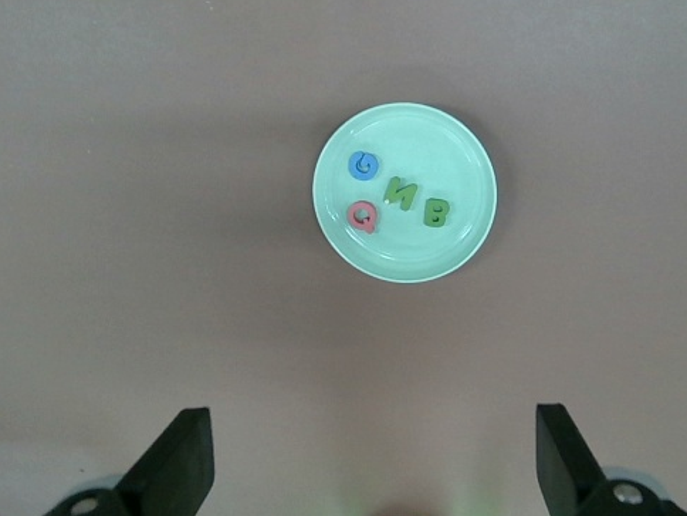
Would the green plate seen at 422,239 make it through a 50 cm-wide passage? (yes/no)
yes
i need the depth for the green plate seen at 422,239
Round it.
62 cm
